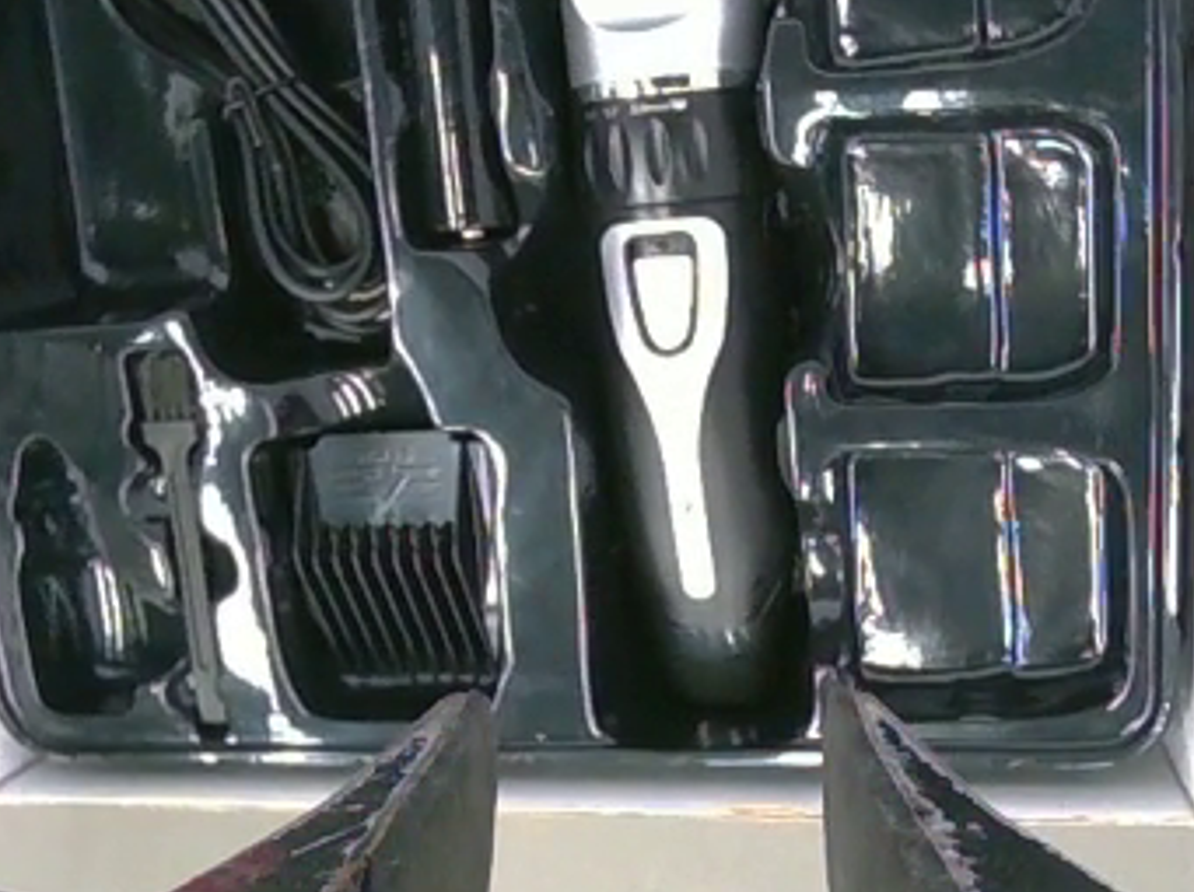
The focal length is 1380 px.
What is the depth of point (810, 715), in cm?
27.6
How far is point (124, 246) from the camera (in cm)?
32.1
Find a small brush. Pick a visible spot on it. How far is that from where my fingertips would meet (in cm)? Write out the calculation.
Where the fingertips would meet: pixel (658, 719), depth ~ 14.9 cm
Small brush: pixel (169, 407), depth ~ 28.6 cm
Ahead = object depth - fingertip depth = 28.6 - 14.9 = 13.7 cm
Right of the fingertips ~ -10.5 cm
Down from the fingertips ~ -4.6 cm
Straight-line distance = sqrt(ahead**2 + right**2 + down**2) = sqrt(13.7**2 + (-10.5)**2 + (-4.6)**2) = 17.9 cm
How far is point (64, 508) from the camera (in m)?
0.298
